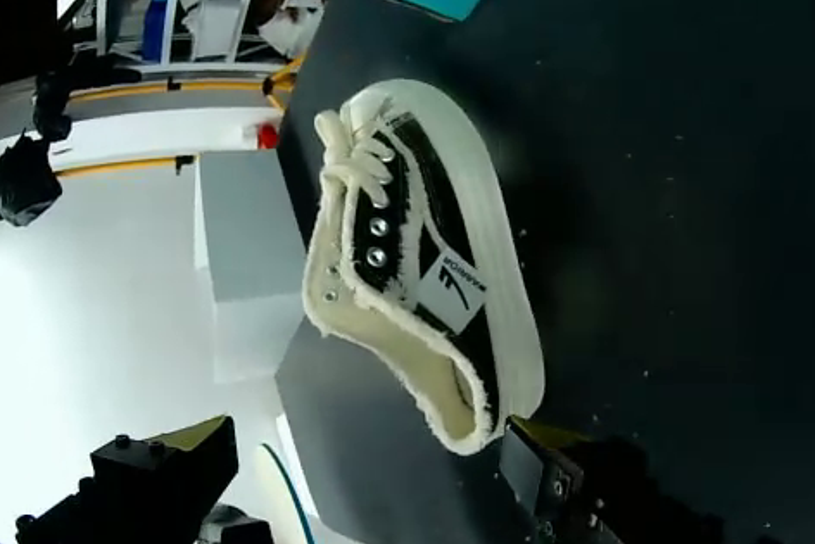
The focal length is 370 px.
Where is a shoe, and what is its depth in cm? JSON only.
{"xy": [413, 275], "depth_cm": 18.3}
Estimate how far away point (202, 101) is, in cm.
181.5
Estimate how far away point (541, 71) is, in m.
0.162
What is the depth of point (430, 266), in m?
0.187
